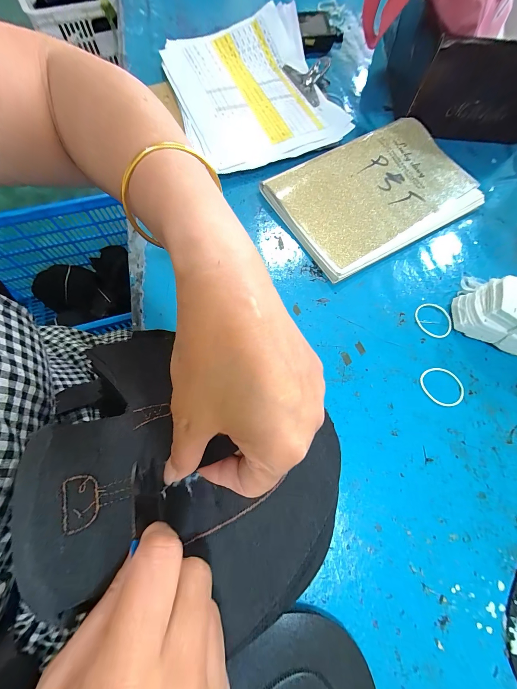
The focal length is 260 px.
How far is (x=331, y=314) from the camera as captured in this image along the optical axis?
0.306m

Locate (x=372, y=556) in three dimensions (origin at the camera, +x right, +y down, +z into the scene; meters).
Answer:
(0.099, 0.185, 0.228)

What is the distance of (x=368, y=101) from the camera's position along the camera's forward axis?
18.04 inches

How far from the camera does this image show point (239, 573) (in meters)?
0.145

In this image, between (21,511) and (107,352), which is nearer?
(21,511)

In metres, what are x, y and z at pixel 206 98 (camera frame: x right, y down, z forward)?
(-0.083, -0.394, 0.420)

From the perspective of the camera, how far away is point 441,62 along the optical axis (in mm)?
336

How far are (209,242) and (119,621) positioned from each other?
144mm

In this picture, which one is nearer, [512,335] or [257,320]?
[257,320]

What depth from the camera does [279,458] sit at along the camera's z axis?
0.112 metres

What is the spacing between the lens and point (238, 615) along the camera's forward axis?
0.454ft

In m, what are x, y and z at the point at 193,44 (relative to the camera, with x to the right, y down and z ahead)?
(-0.114, -0.523, 0.456)

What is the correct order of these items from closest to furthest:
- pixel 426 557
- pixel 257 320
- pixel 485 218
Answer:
pixel 257 320 < pixel 426 557 < pixel 485 218

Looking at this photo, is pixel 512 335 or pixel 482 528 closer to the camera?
pixel 482 528

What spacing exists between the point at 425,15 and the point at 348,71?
137 mm

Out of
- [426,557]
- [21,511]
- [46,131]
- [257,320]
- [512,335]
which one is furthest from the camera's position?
[512,335]

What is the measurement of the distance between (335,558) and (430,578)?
0.080m

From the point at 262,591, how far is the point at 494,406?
0.285m

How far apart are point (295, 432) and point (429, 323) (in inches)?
10.60

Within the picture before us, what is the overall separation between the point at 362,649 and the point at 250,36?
32.26 inches

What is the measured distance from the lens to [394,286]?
1.046 feet

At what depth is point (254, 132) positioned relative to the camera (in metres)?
0.394

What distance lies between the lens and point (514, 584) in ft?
0.726
